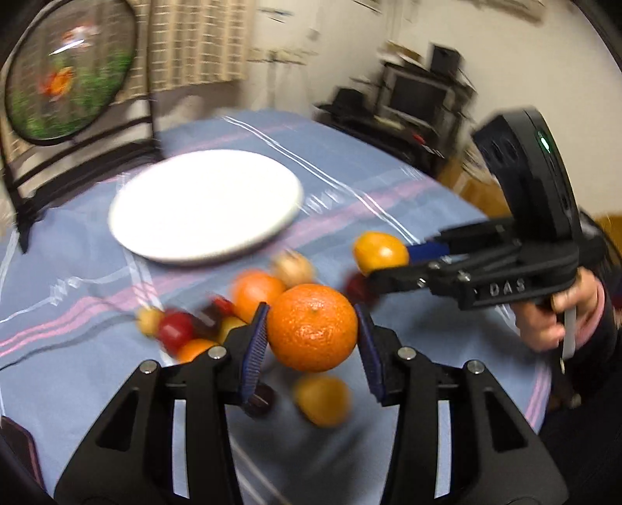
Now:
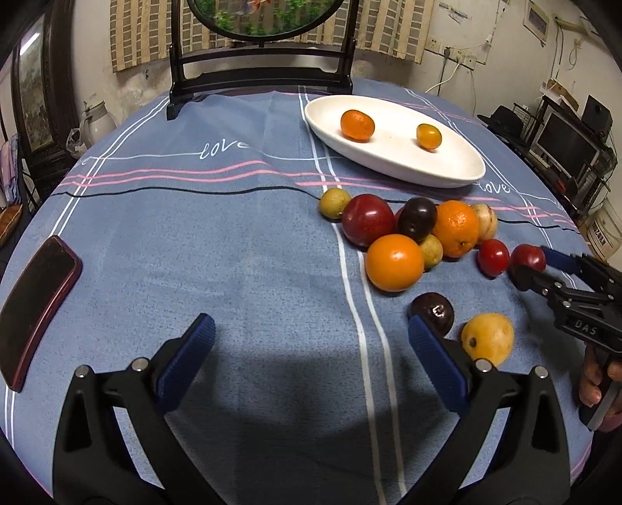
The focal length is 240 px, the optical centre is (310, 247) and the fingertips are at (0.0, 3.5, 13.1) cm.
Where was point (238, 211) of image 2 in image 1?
[90, 356]
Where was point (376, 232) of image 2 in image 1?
[180, 345]
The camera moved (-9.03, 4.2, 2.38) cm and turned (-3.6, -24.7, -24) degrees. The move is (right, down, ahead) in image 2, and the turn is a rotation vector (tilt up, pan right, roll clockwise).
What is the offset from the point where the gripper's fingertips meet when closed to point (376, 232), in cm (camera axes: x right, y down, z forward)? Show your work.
Match in image 1: (180, 345)
Lens distortion: too large to triangulate
Depth ≈ 15.5 cm
Right of the camera = (x - centre x) · depth / focal length = (376 - 310) · 15.5 / 240 = 4.3 cm
Down from the camera = (y - centre y) · depth / focal length = (232 - 247) · 15.5 / 240 = -1.0 cm
Offset = (right, down, depth) - fingertips = (4.3, -1.0, 15.5) - (0.0, 3.5, 13.1) = (4.3, -4.5, 2.4) cm
Between the fingers? no
